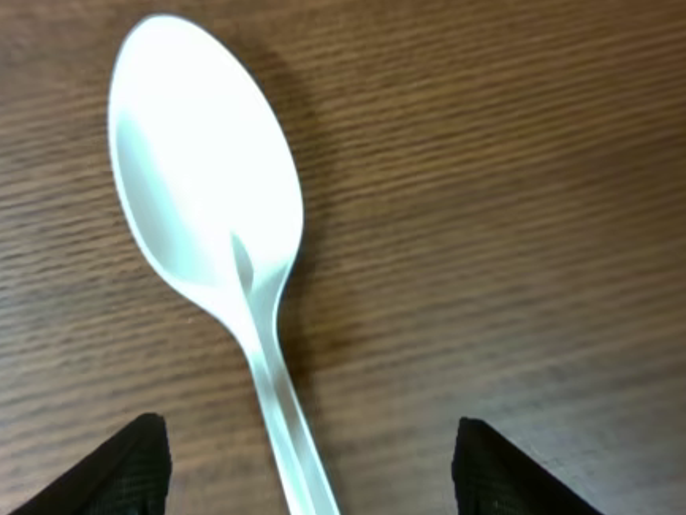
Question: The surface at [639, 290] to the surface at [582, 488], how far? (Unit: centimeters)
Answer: 5.4 cm

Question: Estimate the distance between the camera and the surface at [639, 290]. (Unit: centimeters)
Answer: 13.7 cm

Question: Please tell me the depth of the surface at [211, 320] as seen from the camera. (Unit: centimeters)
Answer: 12.0 cm

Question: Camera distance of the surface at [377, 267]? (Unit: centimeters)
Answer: 12.6 cm

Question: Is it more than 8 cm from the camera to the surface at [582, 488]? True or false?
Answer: True

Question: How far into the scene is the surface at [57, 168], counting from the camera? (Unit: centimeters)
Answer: 11.3 cm

